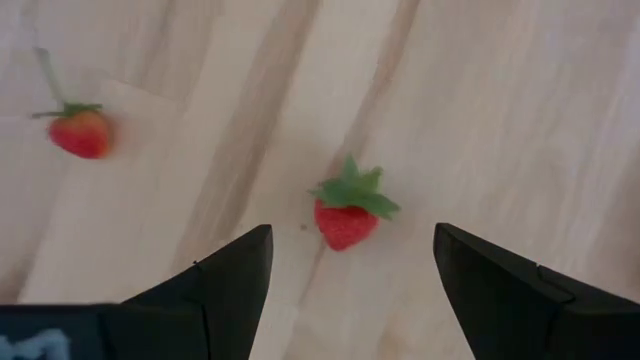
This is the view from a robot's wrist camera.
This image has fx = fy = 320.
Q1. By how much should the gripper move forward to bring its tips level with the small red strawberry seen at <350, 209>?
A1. 36 mm.

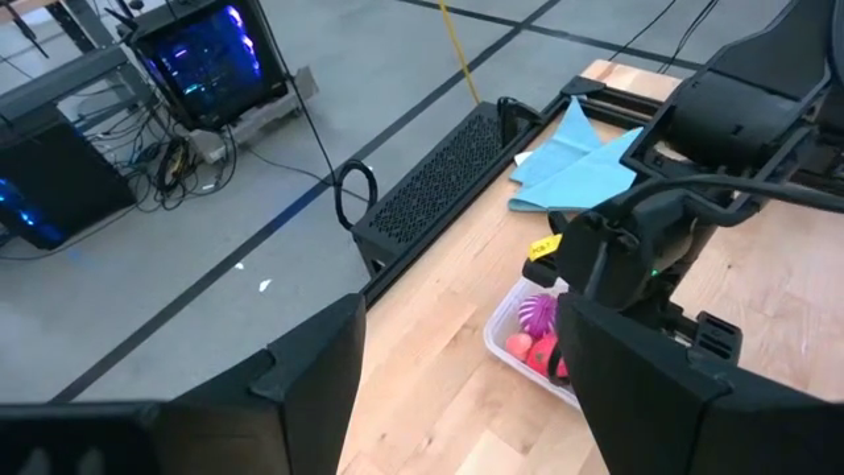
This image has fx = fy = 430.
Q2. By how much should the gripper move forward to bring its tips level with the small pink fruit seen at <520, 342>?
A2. 315 mm.

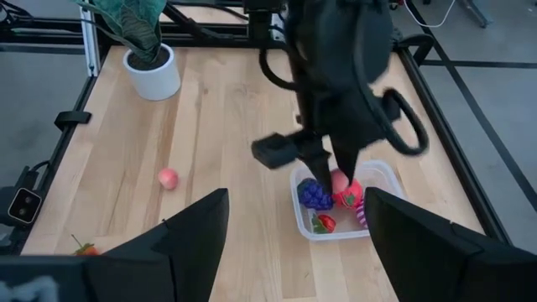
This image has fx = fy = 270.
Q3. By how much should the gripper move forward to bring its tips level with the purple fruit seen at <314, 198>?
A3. 275 mm.

